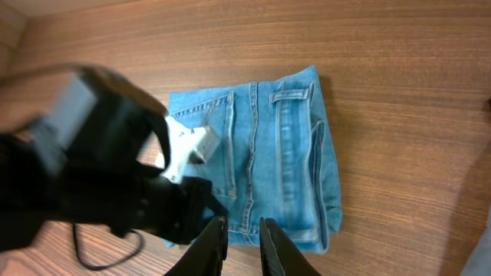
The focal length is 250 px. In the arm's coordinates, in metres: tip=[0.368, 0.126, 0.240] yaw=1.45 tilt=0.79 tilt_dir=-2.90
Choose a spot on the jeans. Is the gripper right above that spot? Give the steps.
Jeans: at (270, 169)
Where the gripper would land: (305, 219)
Error right in the image ≈ -0.043 m
Error up in the image ≈ 0.063 m
Image right, in the arm's axes = (cos(yaw), sin(yaw)) = (cos(1.45), sin(1.45)) = (0.121, 0.993)
Image up, in the arm's axes = (-sin(yaw), cos(yaw)) = (-0.993, 0.121)
Move = error right × image right + error up × image up = -0.043 × (0.121, 0.993) + 0.063 × (-0.993, 0.121) = (-0.068, -0.035) m
Goal = tip + move = (0.368, 0.126) + (-0.068, -0.035) = (0.300, 0.091) m
Length of the move = √((-0.068)² + (-0.035)²) = 0.076 m
Lined up (within 0.02 m)? 0.076 ≥ 0.02, so no
